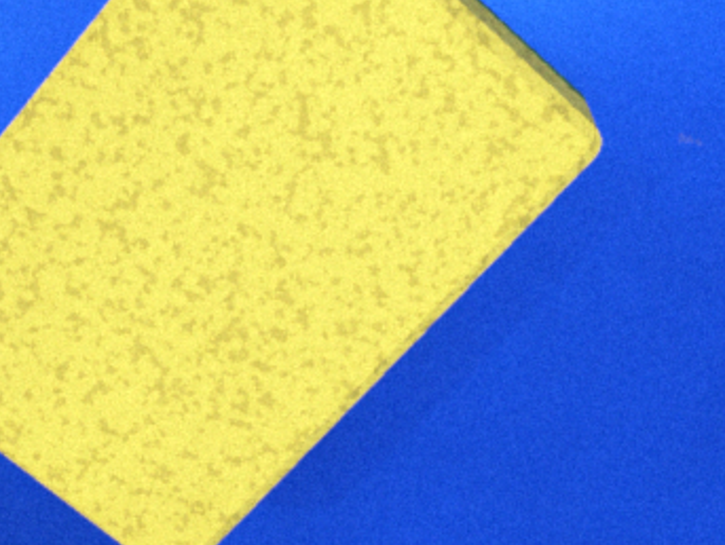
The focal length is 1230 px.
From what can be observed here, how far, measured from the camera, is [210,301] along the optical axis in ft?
0.622

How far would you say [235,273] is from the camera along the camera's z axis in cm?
18.8

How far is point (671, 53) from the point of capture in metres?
0.200

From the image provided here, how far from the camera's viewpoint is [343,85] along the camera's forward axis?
0.177m

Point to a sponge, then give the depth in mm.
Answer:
(229, 205), 184 mm

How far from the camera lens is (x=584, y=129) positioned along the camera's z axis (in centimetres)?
17.6

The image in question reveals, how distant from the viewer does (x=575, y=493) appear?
8.95 inches
